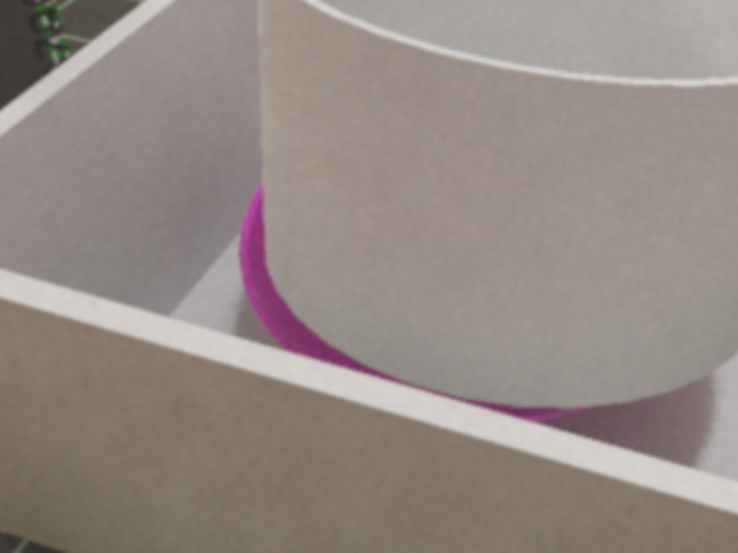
Measured from the camera, pixel <97, 510> is 321 mm away.
Measured from the camera, the pot at <528, 170> is 228 mm away.
Measured from the camera, pixel <618, 417> is 363 mm away.
Measured from the camera, pixel <531, 325> is 253 mm away.
Measured from the camera, pixel <69, 551> is 349 mm away.
Measured from the camera, pixel <58, 30> is 367 mm away.
